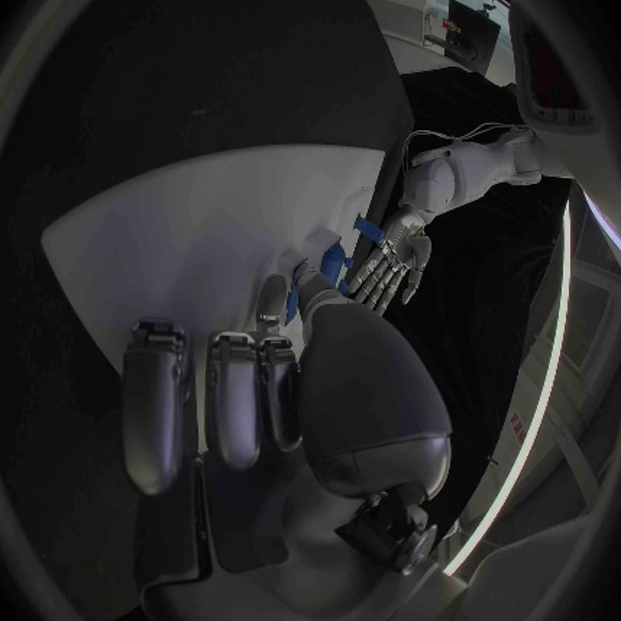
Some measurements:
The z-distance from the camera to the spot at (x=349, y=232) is 29.2cm.
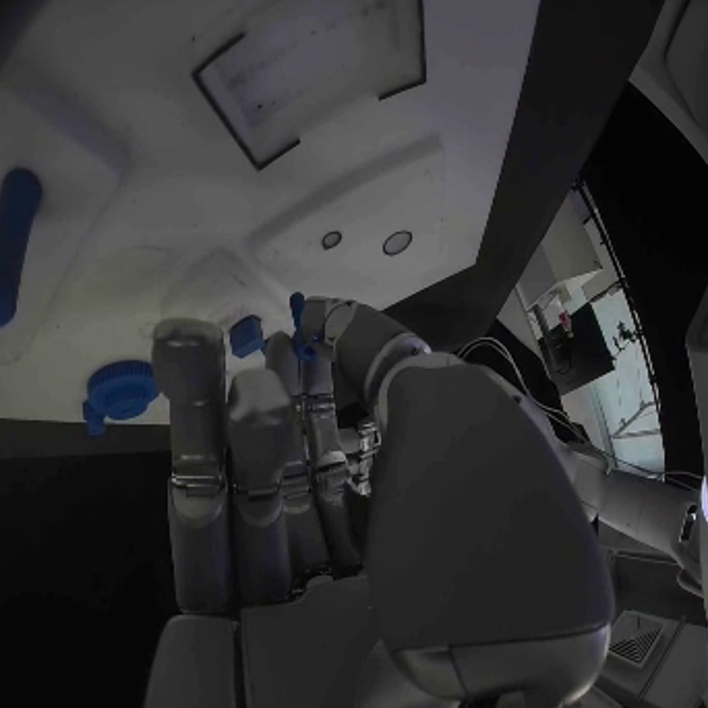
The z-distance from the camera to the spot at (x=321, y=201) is 14.0cm.
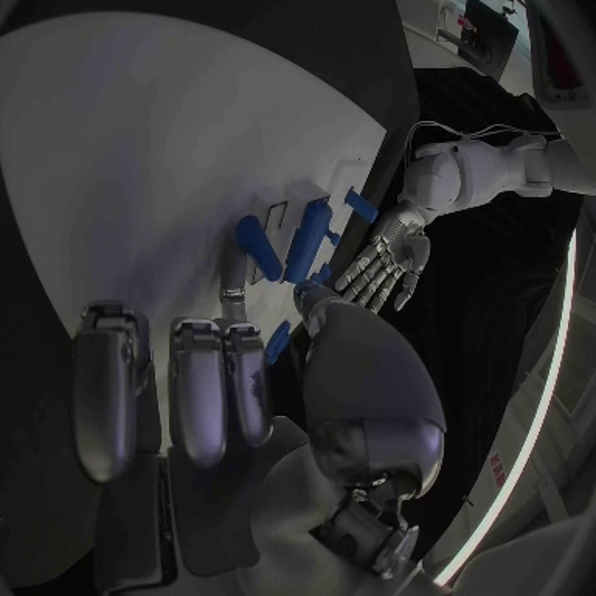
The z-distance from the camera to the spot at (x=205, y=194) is 8.8cm.
